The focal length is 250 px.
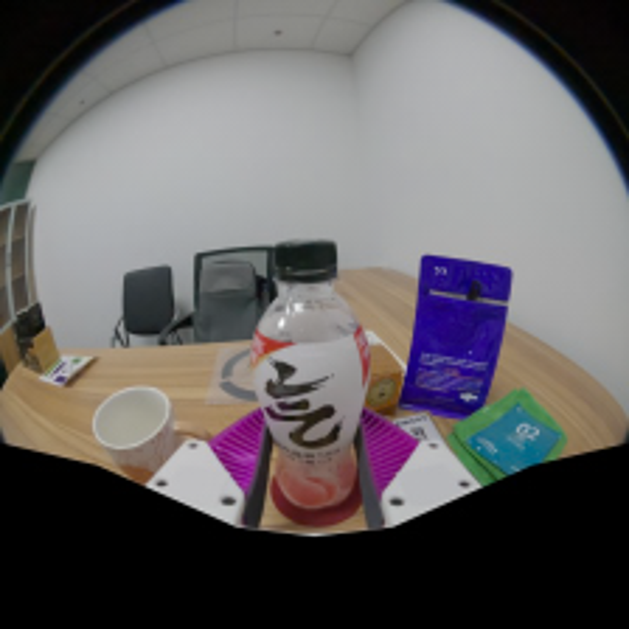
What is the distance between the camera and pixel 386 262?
1.369 meters

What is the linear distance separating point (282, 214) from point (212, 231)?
45.9cm

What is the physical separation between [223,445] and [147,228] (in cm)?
171.5

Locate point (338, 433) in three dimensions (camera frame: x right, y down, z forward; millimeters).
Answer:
(12, 62, 116)

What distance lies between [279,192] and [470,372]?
1484 millimetres

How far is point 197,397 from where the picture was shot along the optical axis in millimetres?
316

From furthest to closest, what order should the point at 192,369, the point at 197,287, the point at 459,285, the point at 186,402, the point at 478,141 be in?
the point at 197,287 → the point at 478,141 → the point at 192,369 → the point at 186,402 → the point at 459,285

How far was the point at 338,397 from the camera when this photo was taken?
0.353 feet

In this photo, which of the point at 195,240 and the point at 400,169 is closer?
the point at 400,169

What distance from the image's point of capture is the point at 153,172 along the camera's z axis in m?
1.158

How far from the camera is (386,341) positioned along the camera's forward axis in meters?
0.480

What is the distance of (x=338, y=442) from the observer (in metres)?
0.120

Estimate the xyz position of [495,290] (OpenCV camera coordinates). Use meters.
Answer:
(0.207, -0.026, 0.225)

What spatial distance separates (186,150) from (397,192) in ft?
4.422

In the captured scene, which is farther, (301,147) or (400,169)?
(301,147)

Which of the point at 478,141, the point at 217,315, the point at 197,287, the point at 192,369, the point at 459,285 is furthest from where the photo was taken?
the point at 197,287

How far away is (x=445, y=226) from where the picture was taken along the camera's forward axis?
2.742 ft

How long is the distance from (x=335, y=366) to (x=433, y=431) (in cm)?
18.4

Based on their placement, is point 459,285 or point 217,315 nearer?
point 459,285

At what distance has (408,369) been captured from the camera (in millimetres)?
290

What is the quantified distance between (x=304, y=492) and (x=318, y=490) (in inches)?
0.44

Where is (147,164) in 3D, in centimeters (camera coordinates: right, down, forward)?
(-114.6, -102.1, 112.1)

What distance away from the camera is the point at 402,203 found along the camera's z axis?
1.092 meters
